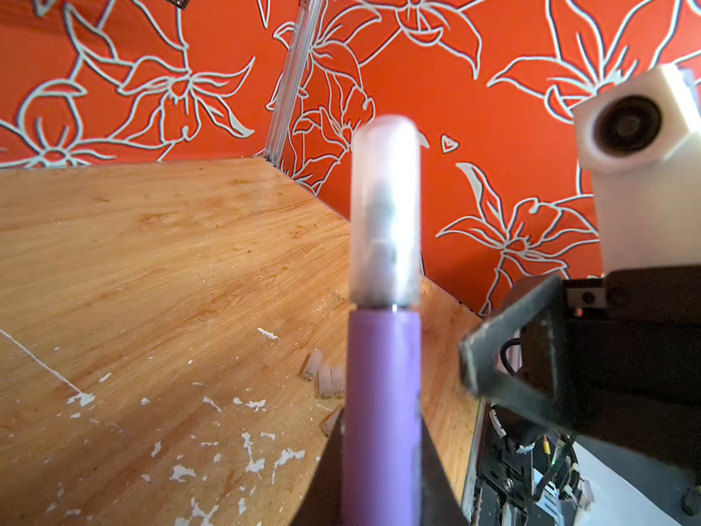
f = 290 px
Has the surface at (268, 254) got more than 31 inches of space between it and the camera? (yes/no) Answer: no
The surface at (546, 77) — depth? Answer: 20.3 inches
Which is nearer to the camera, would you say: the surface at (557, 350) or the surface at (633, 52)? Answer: the surface at (557, 350)
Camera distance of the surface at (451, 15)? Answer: 22.1 inches
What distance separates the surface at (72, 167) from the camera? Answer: 19.5 inches
